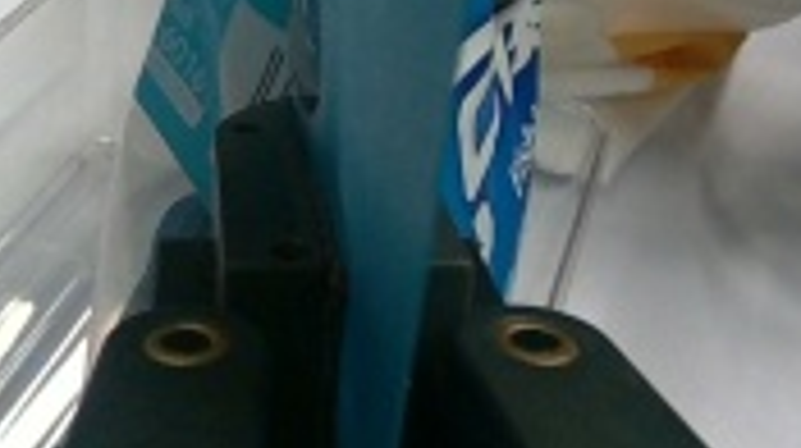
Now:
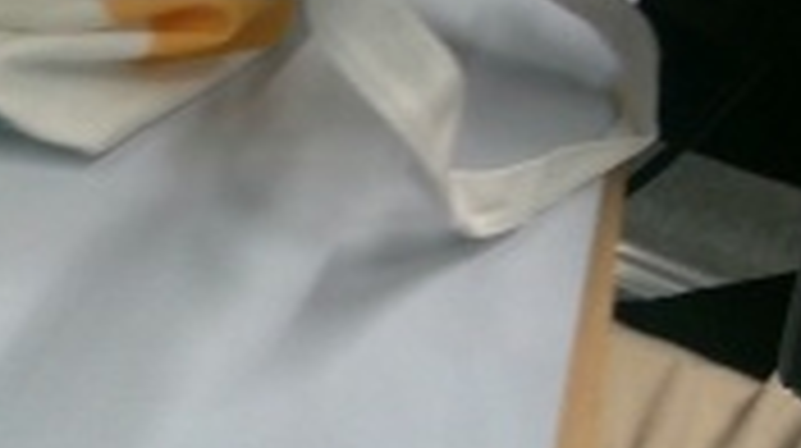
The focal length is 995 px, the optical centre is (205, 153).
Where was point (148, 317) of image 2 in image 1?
[708, 358]
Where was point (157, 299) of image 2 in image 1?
[709, 340]
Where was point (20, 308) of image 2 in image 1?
hidden
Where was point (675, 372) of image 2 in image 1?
out of view
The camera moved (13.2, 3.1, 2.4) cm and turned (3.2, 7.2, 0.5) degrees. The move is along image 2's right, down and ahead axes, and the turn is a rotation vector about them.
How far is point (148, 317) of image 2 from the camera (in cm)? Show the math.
Match in image 1: (708, 358)
Lens distortion: small
With the camera's turn undone = (708, 358) rotated by (-3.2, -7.2, -0.5) degrees = (567, 400)
Parallax in x = 567 - 148 = 419 px
Pixels from centre = 567 - 205 = 362 px
Depth = (focal length * move right - pixels from centre * move ahead) / parallax = (995 * 13.2 - 362 * 2.4) / 419 = (13134 - 868.8) / 419 = 12265.2 / 419 = 29.3 cm
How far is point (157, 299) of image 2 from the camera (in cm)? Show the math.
Match in image 1: (709, 340)
Lens distortion: small
With the camera's turn undone = (709, 340) rotated by (-3.2, -7.2, -0.5) degrees = (567, 383)
Parallax in x = 567 - 157 = 410 px
Pixels from centre = 567 - 205 = 362 px
Depth = (focal length * move right - pixels from centre * move ahead) / parallax = (995 * 13.2 - 362 * 2.4) / 410 = (13134 - 868.8) / 410 = 12265.2 / 410 = 29.9 cm
